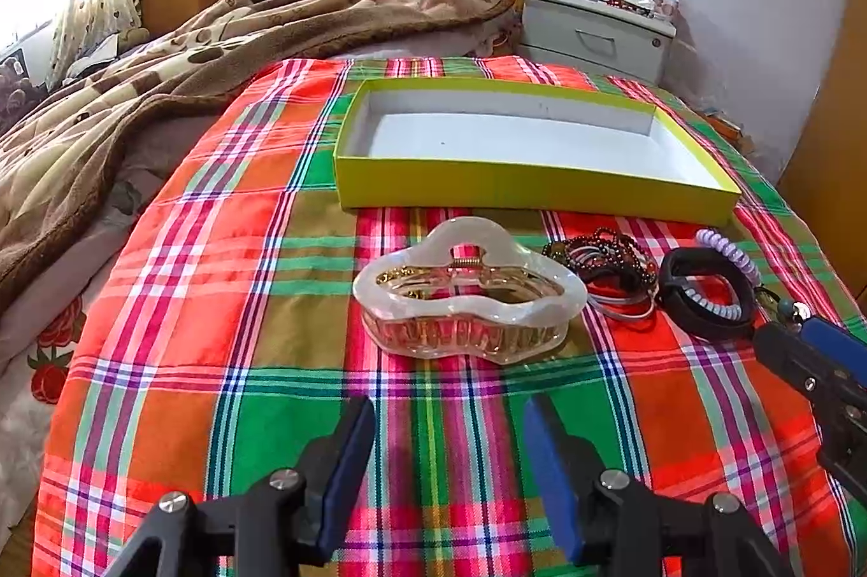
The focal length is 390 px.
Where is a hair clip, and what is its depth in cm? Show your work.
Location: (469, 294)
Opposite edges: (354, 280), (587, 298)
Size in the image = sqrt((587 - 354)**2 + (298 - 280)**2) = 234 px
Actual size ~ 9.2 cm
Depth = focal length * actual size / size in the image = 390 * 9.2 / 234 = 15.3 cm
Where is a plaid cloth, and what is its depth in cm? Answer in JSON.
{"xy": [197, 323], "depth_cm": 16.4}
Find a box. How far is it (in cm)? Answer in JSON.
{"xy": [536, 186], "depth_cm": 21.9}
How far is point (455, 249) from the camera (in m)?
0.163
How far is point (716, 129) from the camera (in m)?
0.944
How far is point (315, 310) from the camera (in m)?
0.176
